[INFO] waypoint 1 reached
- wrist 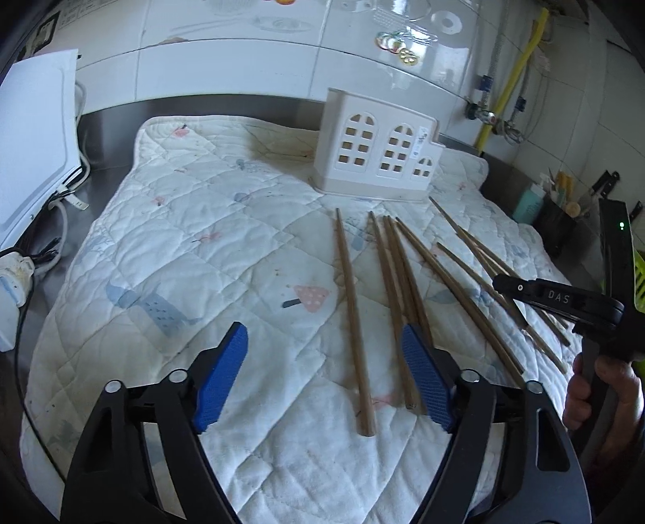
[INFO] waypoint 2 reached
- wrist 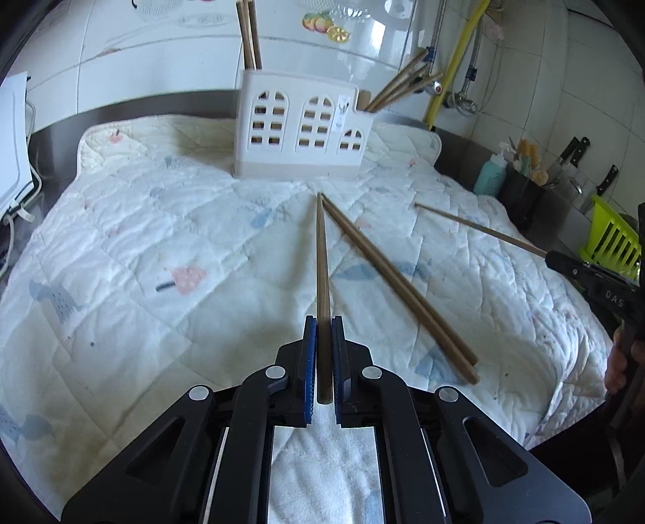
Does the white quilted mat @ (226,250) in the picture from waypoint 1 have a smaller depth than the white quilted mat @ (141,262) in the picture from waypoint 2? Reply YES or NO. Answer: NO
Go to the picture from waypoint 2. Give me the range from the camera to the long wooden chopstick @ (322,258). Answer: 6.8 inches
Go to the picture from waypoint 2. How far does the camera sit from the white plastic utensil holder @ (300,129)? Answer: 11.1 inches
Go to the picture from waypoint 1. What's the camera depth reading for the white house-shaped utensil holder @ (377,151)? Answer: 12.0 inches
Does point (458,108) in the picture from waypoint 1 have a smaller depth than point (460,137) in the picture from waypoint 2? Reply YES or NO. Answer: YES
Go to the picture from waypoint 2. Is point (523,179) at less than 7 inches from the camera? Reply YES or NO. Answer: NO
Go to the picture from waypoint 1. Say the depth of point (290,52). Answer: 12.3 inches
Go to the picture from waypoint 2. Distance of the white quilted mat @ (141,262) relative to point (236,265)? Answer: 3.1 inches
